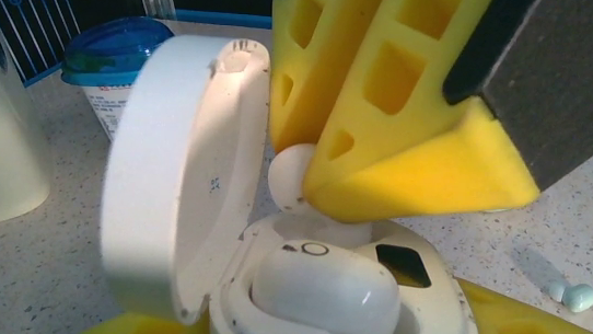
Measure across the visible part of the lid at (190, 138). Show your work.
Physical size ~ 3.6 cm
Edges: (151, 313), (213, 38)
Apparent size = sqrt((213 - 151)**2 + (313 - 38)**2) = 282 px
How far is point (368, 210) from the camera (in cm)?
7.8
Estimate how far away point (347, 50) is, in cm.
8.2
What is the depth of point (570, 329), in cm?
6.4
